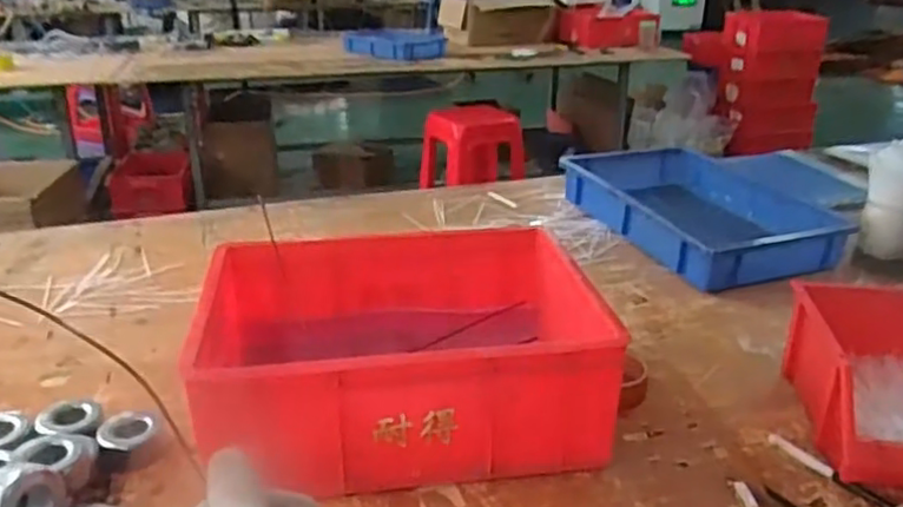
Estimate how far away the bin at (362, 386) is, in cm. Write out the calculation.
Endpoints: (180, 372), (628, 346)
Real span ~ 48.1 cm
Apparent span = sqrt((628 - 180)**2 + (372 - 346)**2) = 449 px
Focal length ~ 760 px
Depth = focal length * real span / apparent span = 760 * 48.1 / 449 = 81.4 cm
